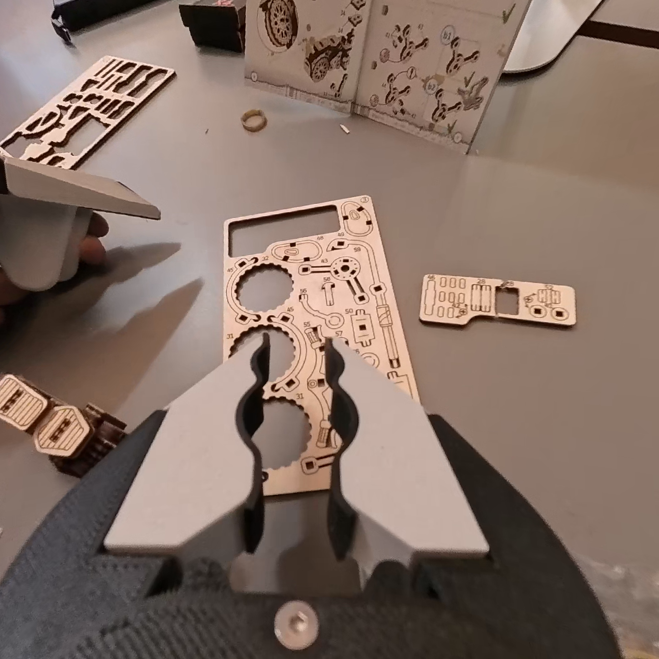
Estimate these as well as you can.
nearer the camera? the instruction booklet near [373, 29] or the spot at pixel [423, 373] The spot at pixel [423, 373]
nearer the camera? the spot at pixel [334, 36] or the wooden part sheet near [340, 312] The wooden part sheet near [340, 312]
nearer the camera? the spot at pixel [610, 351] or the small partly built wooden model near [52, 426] The small partly built wooden model near [52, 426]
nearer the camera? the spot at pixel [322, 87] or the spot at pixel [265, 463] The spot at pixel [265, 463]
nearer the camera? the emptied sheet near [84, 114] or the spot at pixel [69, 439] The spot at pixel [69, 439]
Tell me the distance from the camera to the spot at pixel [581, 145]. 243 mm
